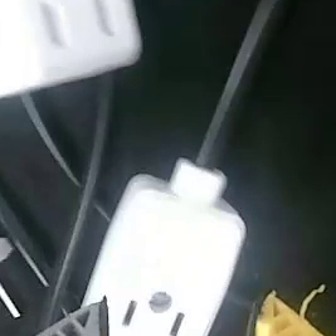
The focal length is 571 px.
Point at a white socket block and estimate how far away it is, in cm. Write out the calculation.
Pixel: (162, 255)
Edge pixels: (99, 252), (225, 297)
Size in the image = √((225 - 99)² + (297 - 252)²) = 134 px
Real size ≈ 3.2 cm
Depth = focal length × real size / size in the image = 571 × 3.2 / 134 = 13.6 cm
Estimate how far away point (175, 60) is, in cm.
13.4
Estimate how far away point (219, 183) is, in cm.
13.1
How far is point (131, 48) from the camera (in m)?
0.114
